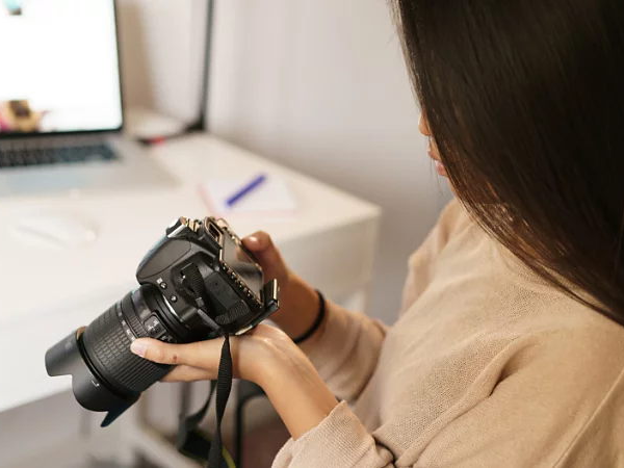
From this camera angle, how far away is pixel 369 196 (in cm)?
138

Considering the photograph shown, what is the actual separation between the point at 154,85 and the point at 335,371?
0.85 meters

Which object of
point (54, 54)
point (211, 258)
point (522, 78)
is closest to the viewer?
point (522, 78)

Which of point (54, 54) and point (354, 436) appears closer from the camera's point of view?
point (354, 436)

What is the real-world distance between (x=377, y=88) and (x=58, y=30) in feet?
1.68

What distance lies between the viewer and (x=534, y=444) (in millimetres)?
589

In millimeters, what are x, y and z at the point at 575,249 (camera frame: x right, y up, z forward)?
(208, -12, 595)

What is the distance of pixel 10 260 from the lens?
0.90m

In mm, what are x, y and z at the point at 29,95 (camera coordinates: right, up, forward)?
(-420, 207, 1140)

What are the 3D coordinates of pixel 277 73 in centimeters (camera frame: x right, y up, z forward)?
(-7, 30, 143)

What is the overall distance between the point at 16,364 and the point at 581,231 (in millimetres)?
598

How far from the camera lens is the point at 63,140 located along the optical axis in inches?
49.0

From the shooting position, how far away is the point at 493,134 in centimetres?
58

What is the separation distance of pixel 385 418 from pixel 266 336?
0.14m

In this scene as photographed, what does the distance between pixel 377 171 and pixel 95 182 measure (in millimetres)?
491

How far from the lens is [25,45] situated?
1.11 metres

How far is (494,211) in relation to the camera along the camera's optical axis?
2.08 feet

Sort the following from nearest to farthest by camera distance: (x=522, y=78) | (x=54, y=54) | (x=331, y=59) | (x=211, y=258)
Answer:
(x=522, y=78)
(x=211, y=258)
(x=54, y=54)
(x=331, y=59)

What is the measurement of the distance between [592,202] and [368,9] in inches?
30.0

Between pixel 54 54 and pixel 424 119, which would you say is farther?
pixel 54 54

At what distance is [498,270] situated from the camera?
0.74 m

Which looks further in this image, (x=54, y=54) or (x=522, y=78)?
(x=54, y=54)

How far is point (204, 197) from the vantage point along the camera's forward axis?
1121 millimetres
